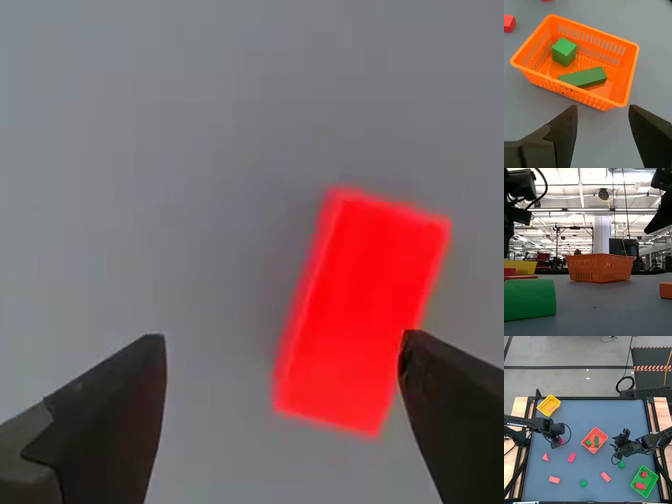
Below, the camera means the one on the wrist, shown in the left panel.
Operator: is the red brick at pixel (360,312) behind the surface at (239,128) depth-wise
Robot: no
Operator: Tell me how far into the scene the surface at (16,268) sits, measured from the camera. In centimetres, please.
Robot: 17
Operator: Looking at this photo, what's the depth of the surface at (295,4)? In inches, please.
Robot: 6
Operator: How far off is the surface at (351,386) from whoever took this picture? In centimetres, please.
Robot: 14
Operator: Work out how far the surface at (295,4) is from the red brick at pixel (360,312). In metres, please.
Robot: 0.09
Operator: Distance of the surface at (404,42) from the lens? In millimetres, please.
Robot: 153
